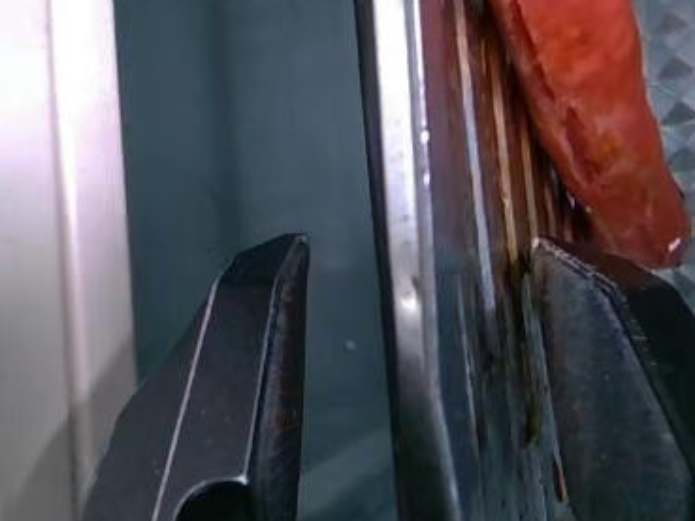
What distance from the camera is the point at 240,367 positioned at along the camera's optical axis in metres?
0.070

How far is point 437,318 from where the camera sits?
0.076m

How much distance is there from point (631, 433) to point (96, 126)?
69 millimetres

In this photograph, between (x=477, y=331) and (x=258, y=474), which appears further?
(x=477, y=331)

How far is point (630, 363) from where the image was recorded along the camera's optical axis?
0.073 m

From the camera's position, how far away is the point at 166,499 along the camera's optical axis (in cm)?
5.9

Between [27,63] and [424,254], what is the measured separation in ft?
0.173

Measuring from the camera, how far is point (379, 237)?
0.079m

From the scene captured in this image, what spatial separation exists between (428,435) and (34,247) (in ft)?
0.163

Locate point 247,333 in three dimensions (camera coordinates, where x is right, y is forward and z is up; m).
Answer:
(-0.010, 0.074, -0.007)

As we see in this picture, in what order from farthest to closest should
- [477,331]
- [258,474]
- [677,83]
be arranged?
[677,83] → [477,331] → [258,474]

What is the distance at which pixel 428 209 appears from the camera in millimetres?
76

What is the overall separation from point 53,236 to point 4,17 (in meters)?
0.027

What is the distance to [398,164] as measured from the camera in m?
0.077

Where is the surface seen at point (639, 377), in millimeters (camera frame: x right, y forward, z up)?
(27, 71, -11)

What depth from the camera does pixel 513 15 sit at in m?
0.107

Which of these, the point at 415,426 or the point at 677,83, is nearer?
the point at 415,426

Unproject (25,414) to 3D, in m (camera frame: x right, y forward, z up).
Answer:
(-0.037, 0.084, -0.018)

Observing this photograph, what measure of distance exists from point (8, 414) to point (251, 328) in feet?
0.102

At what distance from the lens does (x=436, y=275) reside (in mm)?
76

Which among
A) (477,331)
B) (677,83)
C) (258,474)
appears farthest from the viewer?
(677,83)
